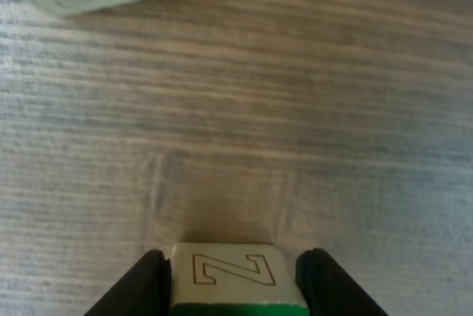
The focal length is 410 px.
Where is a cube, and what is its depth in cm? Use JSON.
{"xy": [239, 307], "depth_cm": 8.2}
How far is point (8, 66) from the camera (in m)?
0.102
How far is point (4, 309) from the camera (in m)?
0.109
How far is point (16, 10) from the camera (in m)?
0.100
